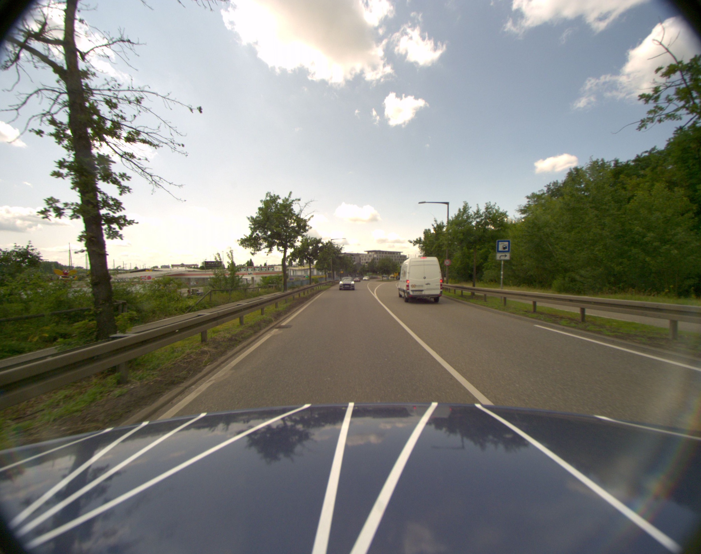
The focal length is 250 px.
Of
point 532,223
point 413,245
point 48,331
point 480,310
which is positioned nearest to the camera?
point 48,331

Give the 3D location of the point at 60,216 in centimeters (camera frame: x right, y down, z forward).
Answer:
(-415, -90, 350)

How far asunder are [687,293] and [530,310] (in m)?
8.38

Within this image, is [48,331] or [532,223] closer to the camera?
[48,331]

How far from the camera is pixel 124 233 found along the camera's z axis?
13.6ft

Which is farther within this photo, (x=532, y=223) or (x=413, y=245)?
(x=413, y=245)

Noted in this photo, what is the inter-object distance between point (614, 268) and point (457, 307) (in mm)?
7518

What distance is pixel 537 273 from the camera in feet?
65.6

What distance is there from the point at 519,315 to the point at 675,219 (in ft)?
29.6

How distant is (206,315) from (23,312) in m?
5.09

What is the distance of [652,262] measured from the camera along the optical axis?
12541 millimetres

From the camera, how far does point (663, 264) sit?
10.7 metres

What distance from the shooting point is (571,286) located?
1559cm

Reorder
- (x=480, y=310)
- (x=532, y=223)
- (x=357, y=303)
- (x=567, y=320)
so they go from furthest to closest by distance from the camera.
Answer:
(x=532, y=223)
(x=357, y=303)
(x=480, y=310)
(x=567, y=320)

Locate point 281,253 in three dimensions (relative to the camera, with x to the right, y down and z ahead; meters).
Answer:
(-4.58, -1.69, 15.93)

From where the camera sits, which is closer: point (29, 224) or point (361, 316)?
point (29, 224)

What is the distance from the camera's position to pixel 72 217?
3.69 metres

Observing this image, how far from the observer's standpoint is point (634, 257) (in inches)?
463

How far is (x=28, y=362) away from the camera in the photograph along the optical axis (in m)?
5.03

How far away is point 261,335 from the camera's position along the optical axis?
6933 millimetres

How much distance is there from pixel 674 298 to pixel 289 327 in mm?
16567

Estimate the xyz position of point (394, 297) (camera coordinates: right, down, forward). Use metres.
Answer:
(3.32, 1.38, 19.09)

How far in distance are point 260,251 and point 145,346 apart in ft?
37.8
